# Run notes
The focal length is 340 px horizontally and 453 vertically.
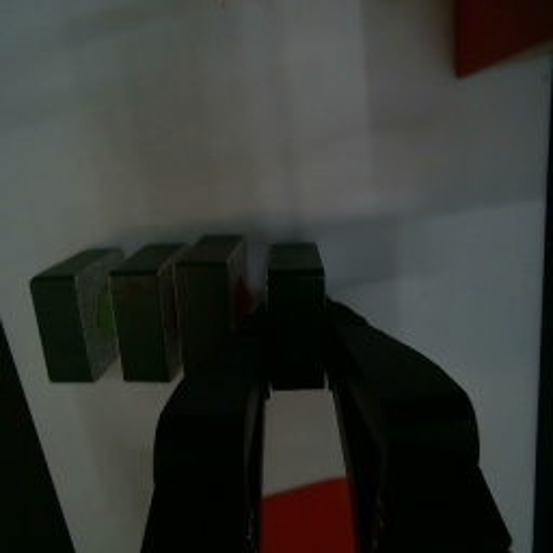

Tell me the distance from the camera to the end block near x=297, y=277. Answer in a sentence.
The estimated depth of the end block near x=297, y=277 from the camera is 4.4 inches.

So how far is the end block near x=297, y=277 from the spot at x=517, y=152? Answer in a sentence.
The spot at x=517, y=152 lies at a distance from the end block near x=297, y=277 of about 4.3 inches.

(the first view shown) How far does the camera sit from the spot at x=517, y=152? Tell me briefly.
The spot at x=517, y=152 sits 5.7 inches from the camera.

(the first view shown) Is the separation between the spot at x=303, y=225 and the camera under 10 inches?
Yes.

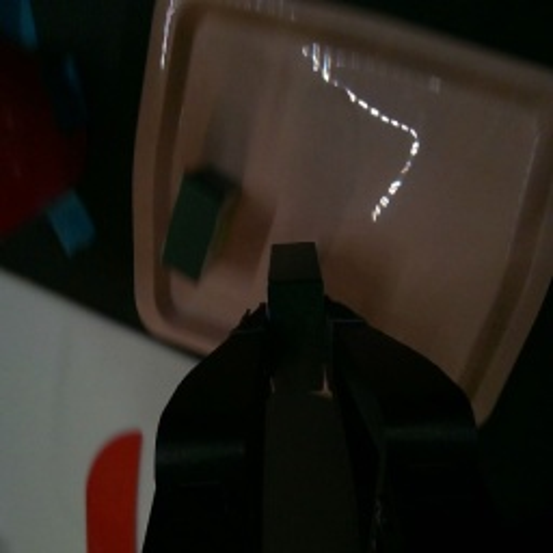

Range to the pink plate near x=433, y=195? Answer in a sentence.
In camera coordinates, the pink plate near x=433, y=195 has a depth of 7.1 inches.

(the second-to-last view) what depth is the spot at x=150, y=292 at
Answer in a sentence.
The spot at x=150, y=292 lies at roughly 4.9 inches from the camera.

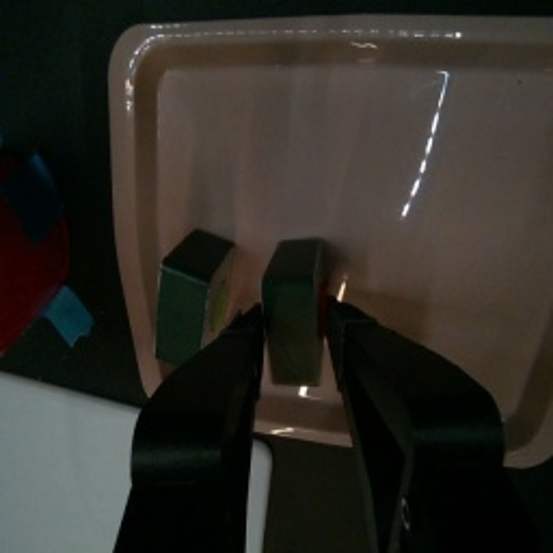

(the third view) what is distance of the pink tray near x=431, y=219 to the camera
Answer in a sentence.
By my estimate, the pink tray near x=431, y=219 is 6.0 inches from the camera.

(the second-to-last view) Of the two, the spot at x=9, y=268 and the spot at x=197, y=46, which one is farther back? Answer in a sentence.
Between the spot at x=9, y=268 and the spot at x=197, y=46, the object deeper in the scene is the spot at x=9, y=268.

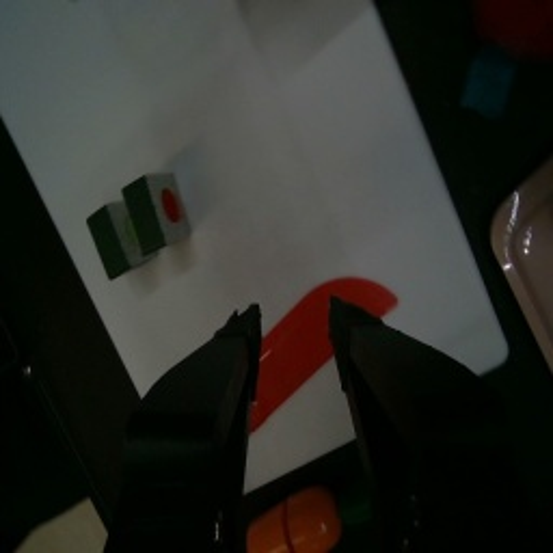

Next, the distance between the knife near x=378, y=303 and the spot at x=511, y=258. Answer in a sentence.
The vector from the knife near x=378, y=303 to the spot at x=511, y=258 has a length of 3.4 inches.

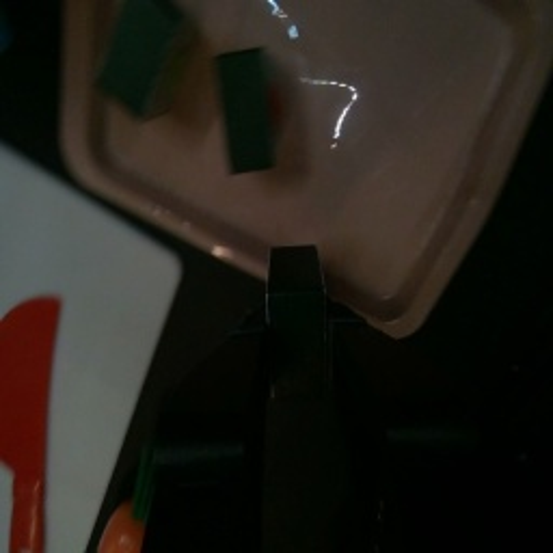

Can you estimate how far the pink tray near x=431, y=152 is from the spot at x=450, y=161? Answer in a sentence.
The Euclidean distance from the spot at x=450, y=161 to the pink tray near x=431, y=152 measures 0.5 inches.

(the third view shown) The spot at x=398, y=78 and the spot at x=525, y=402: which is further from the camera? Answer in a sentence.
Between the spot at x=398, y=78 and the spot at x=525, y=402, the object deeper in the scene is the spot at x=525, y=402.

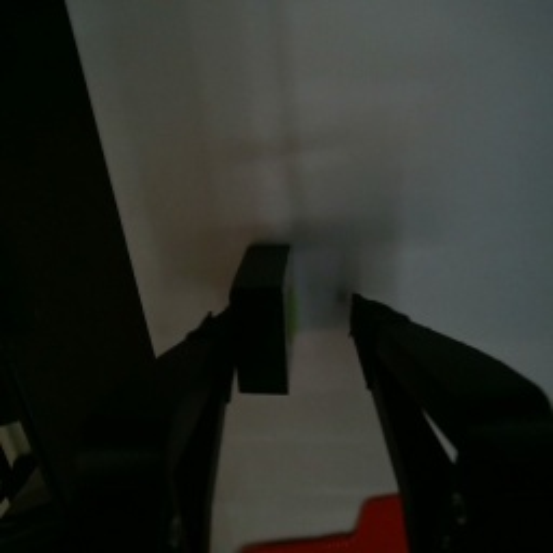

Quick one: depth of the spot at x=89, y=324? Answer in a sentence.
In camera coordinates, the spot at x=89, y=324 has a depth of 7.2 inches.

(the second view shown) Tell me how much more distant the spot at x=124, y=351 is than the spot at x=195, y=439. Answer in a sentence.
Relative to the camera, the spot at x=124, y=351 is deeper than the spot at x=195, y=439 by 6.2 inches.

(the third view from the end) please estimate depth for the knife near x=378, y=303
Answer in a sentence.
From where the picture was taken, the knife near x=378, y=303 is about 9.4 inches away.

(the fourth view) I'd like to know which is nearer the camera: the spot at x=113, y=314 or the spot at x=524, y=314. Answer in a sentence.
Between the spot at x=113, y=314 and the spot at x=524, y=314, the one more in the foreground is the spot at x=524, y=314.

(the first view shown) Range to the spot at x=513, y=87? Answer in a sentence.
Relative to the camera, the spot at x=513, y=87 sits at a depth of 5.4 inches.

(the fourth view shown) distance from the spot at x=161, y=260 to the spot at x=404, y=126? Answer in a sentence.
The actual distance between the spot at x=161, y=260 and the spot at x=404, y=126 is close to 7.5 inches.

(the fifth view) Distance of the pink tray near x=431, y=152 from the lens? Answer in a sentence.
By my estimate, the pink tray near x=431, y=152 is 7.2 inches from the camera.

